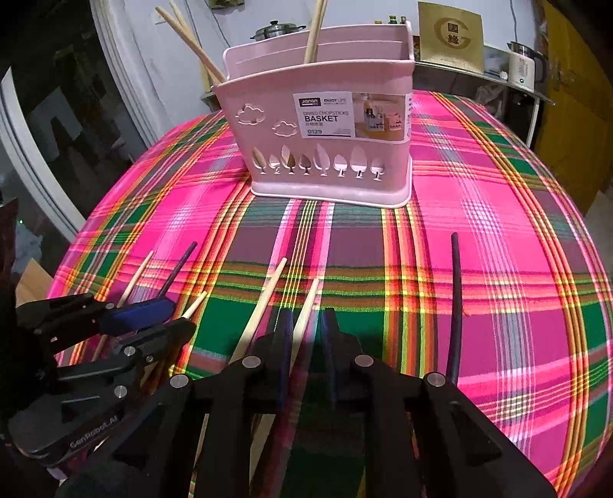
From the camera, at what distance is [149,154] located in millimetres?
419

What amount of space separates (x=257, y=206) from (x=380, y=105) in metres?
0.13

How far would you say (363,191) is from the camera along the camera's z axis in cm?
17.2

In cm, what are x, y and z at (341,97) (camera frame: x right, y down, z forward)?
(2.2, -9.6, 11.7)

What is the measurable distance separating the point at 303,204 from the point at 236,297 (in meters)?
0.09

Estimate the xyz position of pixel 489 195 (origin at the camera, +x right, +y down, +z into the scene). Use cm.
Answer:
(16.4, -5.5, 15.7)

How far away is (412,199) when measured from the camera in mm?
171

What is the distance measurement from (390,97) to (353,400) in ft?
0.48

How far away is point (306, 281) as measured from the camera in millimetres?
145

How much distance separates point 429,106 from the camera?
30.4 centimetres

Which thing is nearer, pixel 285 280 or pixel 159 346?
pixel 159 346

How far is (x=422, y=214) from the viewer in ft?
0.52

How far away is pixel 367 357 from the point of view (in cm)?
7.9

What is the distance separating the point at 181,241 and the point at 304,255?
0.392 feet

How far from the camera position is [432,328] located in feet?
0.36

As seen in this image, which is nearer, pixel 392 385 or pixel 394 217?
pixel 392 385

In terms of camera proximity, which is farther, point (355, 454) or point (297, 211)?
point (297, 211)

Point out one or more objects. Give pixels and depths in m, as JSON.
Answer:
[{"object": "black chopstick", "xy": [455, 306], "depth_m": 0.114}, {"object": "pale chopstick", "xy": [304, 318], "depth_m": 0.130}]
